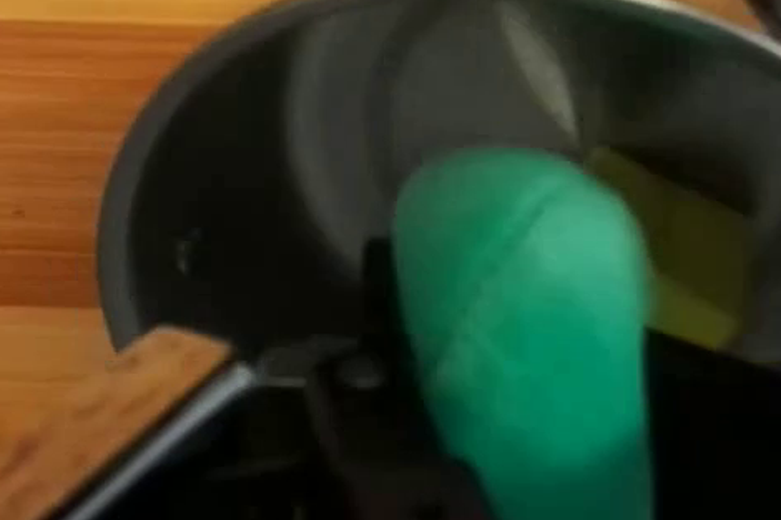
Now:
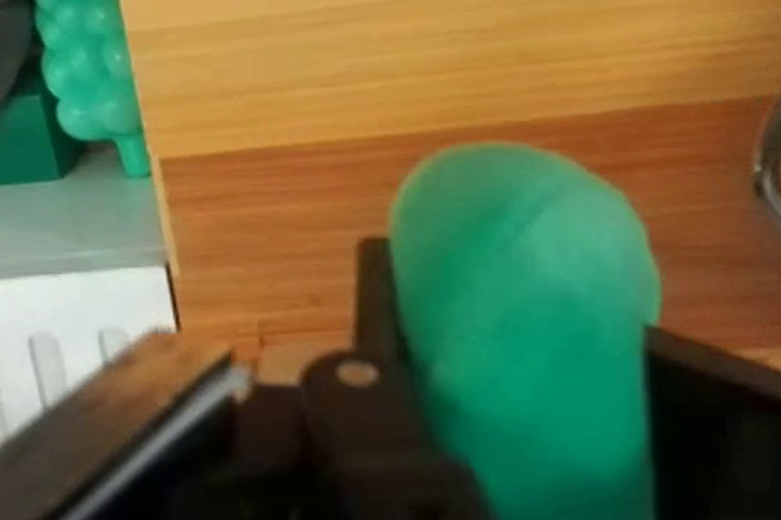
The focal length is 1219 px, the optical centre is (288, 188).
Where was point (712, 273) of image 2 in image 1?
hidden
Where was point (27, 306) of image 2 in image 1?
out of view
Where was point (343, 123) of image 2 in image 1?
[75, 3]
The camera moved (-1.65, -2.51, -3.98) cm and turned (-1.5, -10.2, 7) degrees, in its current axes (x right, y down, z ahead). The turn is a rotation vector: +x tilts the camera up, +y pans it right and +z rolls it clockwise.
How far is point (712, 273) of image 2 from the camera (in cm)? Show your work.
Same point in image 1: hidden, so can't triangulate
Depth by eye ~ 28.4 cm
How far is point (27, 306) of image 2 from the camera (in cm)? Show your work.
Same point in image 1: out of view, so can't triangulate
Depth by eye ~ 31.3 cm
